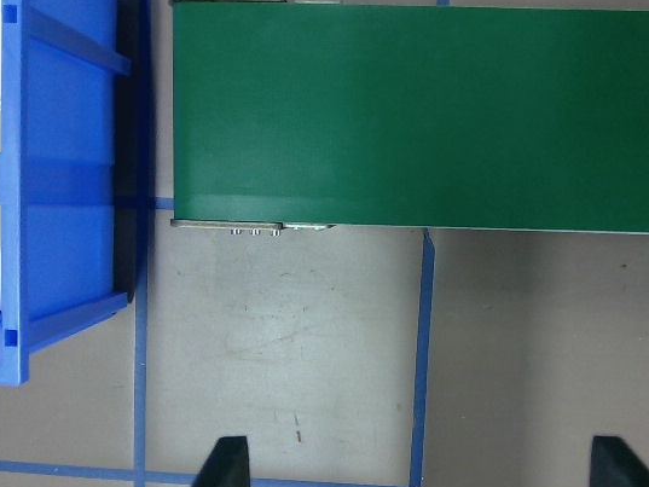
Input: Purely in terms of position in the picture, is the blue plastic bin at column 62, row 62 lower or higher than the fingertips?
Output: Higher
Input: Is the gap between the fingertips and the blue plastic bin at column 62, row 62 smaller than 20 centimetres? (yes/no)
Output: No
